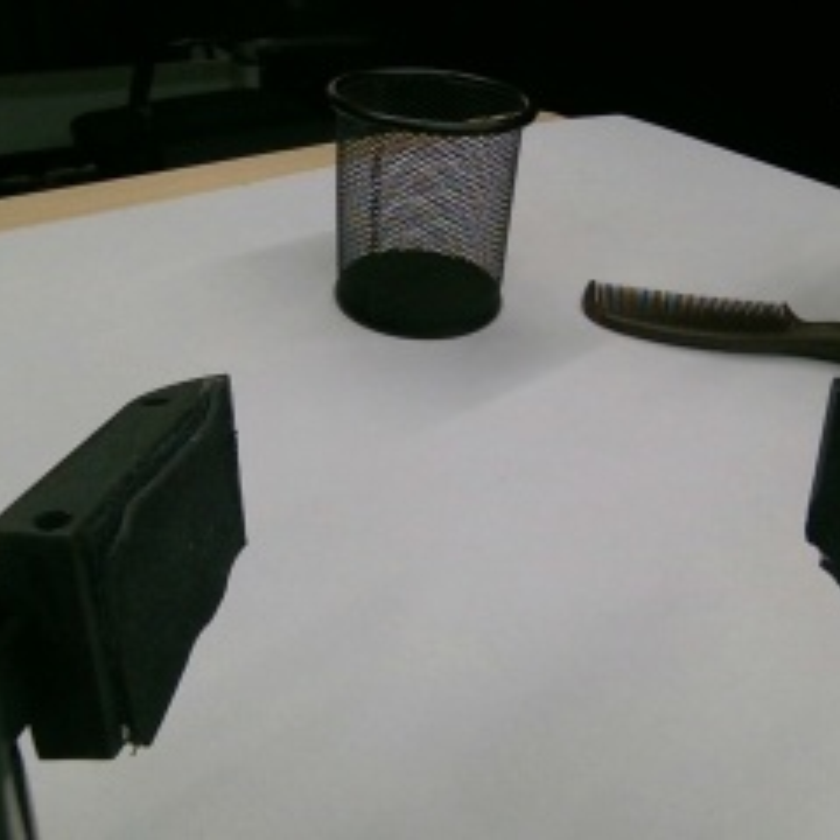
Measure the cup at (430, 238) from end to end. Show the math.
True size ≈ 12.6 cm
Edges: (430, 71), (430, 337)
Size in the image = 337 − 71 = 266 px
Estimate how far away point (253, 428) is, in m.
0.288
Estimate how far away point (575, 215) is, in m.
0.498
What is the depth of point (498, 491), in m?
0.273
